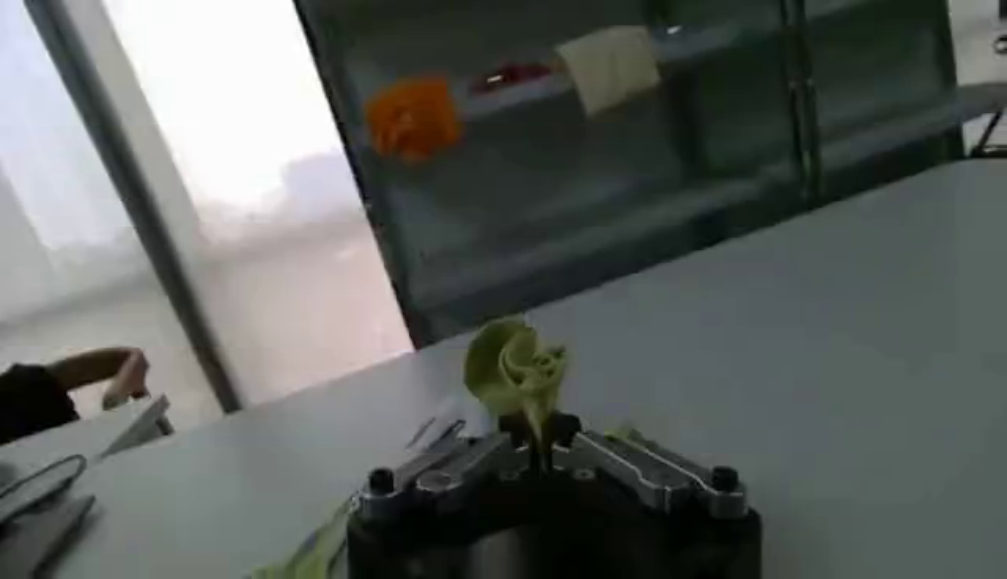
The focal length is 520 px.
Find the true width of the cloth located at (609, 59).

Close to 19.8 cm.

